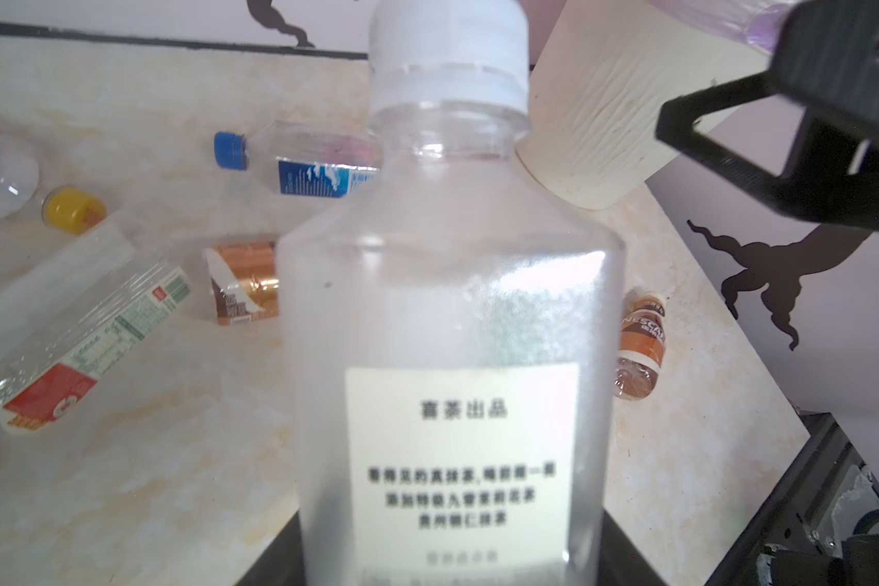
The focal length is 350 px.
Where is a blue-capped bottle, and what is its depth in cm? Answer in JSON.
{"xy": [305, 162], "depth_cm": 31.9}
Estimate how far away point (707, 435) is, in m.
0.439
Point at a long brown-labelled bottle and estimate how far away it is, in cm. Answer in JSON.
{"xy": [643, 331], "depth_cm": 38.9}
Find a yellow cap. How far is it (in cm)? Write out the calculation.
Position in the image: (75, 211)
Edges: (65, 230), (84, 192)
Span in pixels = sqrt((84 - 65)^2 + (230 - 192)^2) = 42 px
Real span ≈ 2.9 cm
Distance from the camera = focal length * real span / span in pixels = 350 * 2.9 / 42 = 24.2 cm
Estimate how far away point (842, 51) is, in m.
0.070
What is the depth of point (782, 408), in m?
0.516
